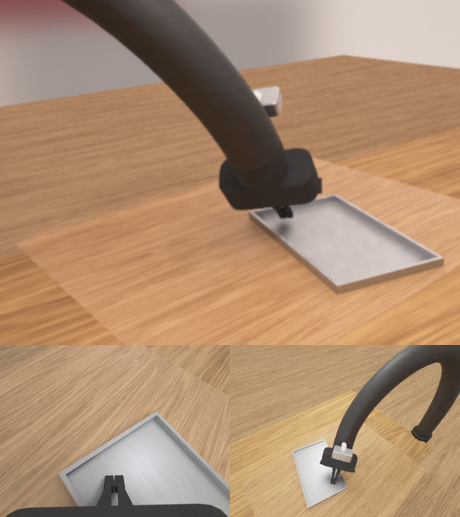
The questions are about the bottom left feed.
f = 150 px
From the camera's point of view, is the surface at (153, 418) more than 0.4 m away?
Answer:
No
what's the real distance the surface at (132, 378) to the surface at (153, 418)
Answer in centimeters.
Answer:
8.4 cm
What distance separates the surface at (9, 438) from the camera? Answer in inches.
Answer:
Around 6.5 in.
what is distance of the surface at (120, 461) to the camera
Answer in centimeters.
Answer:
It's 17.1 cm away.
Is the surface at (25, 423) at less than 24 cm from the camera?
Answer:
Yes
